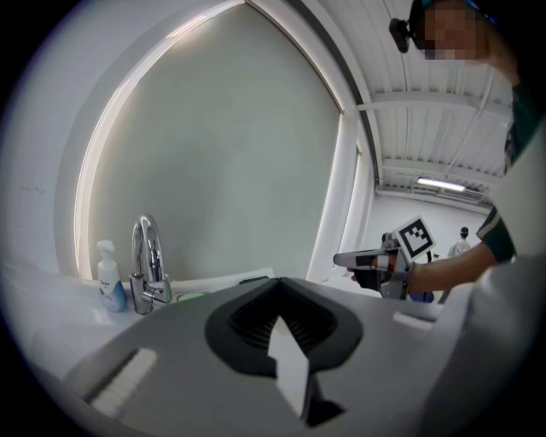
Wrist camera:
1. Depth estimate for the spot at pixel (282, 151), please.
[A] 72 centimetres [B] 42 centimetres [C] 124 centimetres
[A] 72 centimetres
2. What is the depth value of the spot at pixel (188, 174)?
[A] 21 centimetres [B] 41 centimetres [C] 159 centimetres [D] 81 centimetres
[B] 41 centimetres
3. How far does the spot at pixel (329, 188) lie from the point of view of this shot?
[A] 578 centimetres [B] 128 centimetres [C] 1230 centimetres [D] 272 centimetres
[B] 128 centimetres
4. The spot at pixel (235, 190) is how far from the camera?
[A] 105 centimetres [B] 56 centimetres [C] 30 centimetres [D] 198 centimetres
[B] 56 centimetres
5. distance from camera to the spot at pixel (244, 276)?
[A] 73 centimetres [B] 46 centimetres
[B] 46 centimetres
